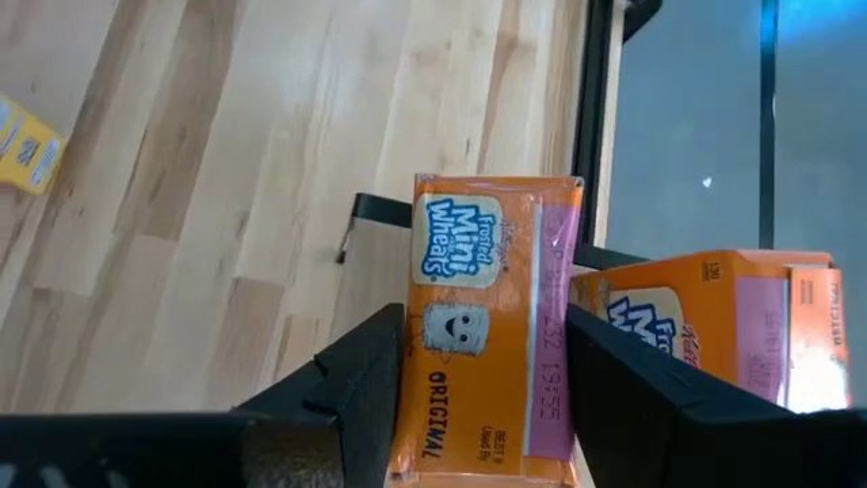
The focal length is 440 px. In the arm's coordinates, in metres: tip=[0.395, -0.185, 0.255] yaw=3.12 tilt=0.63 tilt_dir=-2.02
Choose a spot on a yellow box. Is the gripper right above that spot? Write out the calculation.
Yellow box: pixel (31, 143)
Going straight down, the gripper lands at: (484, 319)
Offset right in the picture: about -0.222 m
Offset up in the picture: about 0.117 m
Picture right, in the arm's axes = (cos(yaw), sin(yaw)) = (cos(3.12), sin(3.12)) = (-1.000, 0.022)
Picture up, in the arm's axes = (-sin(yaw), cos(yaw)) = (-0.022, -1.000)
Move = offset right * picture right + offset up * picture up = -0.222 * (-1.000, 0.022) + 0.117 * (-0.022, -1.000) = (0.219, -0.122) m
New position = tip + move = (0.395, -0.185) + (0.219, -0.122) = (0.614, -0.307) m
Length of the move = sqrt(0.219^2 + (-0.122)^2) = 0.251 m
Lined up (within 0.02 m)? 0.251 >= 0.02, so no
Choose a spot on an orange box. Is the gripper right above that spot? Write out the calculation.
Orange box: pixel (482, 411)
Going straight down, the gripper lands at: (484, 319)
Offset right in the picture: about -0.007 m
Offset up in the picture: about -0.019 m
Picture right, in the arm's axes = (cos(yaw), sin(yaw)) = (cos(3.12), sin(3.12)) = (-1.000, 0.022)
Picture up, in the arm's axes = (-sin(yaw), cos(yaw)) = (-0.022, -1.000)
Move = offset right * picture right + offset up * picture up = -0.007 * (-1.000, 0.022) + (-0.019) * (-0.022, -1.000) = (0.007, 0.019) m
New position = tip + move = (0.395, -0.185) + (0.007, 0.019) = (0.402, -0.166) m
Length of the move = sqrt(0.007^2 + 0.019^2) = 0.02025 m
Lined up (within 0.02 m)? 0.02025 >= 0.02, so no
